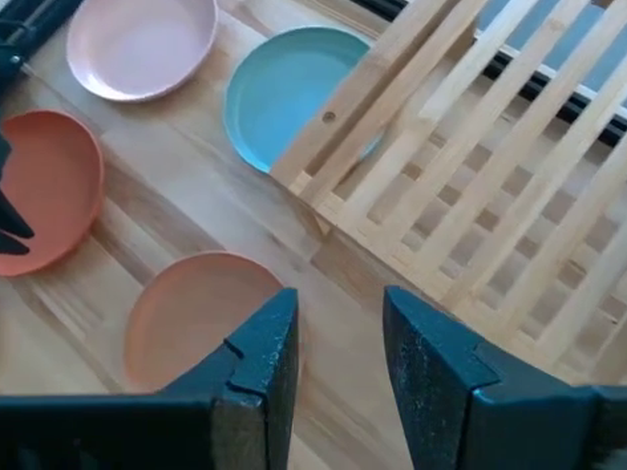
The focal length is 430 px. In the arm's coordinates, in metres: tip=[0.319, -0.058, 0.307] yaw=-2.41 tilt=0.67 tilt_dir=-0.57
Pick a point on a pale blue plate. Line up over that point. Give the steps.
Pale blue plate: pixel (291, 72)
Spot straight below the gripper: (380, 342)
Error right in the image ≈ -0.087 m
Error up in the image ≈ 0.305 m
Image right, in the arm's axes = (cos(yaw), sin(yaw)) = (cos(-2.41), sin(-2.41)) = (-0.744, -0.668)
Image up, in the arm's axes = (-sin(yaw), cos(yaw)) = (0.668, -0.744)
Move = error right × image right + error up × image up = -0.087 × (-0.744, -0.668) + 0.305 × (0.668, -0.744) = (0.268, -0.169) m
New position = tip + move = (0.319, -0.058) + (0.268, -0.169) = (0.587, -0.227) m
Length of the move = √(0.268² + (-0.169)²) = 0.317 m
Lined up before the move (within 0.02 m)? 0.317 ≥ 0.02, so no
